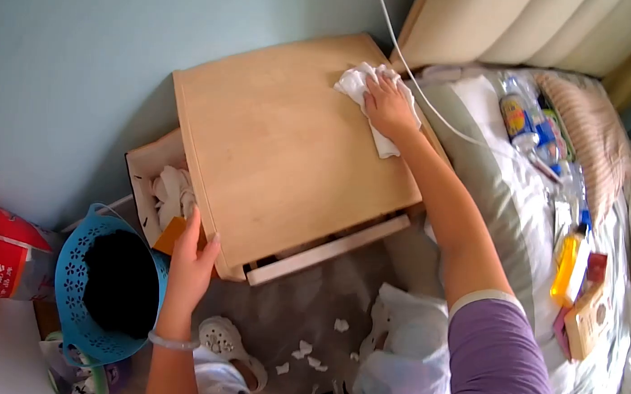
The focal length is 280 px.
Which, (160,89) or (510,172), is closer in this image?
(510,172)

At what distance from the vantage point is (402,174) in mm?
431

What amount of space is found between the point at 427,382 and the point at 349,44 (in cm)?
63.9

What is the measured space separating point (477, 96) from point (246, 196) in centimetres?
47.1

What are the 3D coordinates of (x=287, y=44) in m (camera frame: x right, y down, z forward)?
(-0.054, -0.304, 0.490)

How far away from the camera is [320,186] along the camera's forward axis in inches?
15.91

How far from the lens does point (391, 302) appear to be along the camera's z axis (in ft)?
1.682

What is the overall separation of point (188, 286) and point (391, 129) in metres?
0.368

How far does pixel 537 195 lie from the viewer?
0.420 meters

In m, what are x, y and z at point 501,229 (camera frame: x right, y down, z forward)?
(0.325, 0.048, 0.402)

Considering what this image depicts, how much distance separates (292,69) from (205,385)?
557mm

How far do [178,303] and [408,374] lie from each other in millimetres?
363

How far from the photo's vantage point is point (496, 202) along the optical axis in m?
0.406

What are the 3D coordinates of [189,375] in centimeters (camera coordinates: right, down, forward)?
(-15.5, 21.5, 26.1)

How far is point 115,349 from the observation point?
0.485 meters

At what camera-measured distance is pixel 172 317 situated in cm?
26.8

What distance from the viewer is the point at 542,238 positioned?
0.388 metres

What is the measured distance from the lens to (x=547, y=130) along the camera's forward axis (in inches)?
17.14

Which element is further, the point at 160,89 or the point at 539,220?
the point at 160,89

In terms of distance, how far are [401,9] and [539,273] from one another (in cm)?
56.9
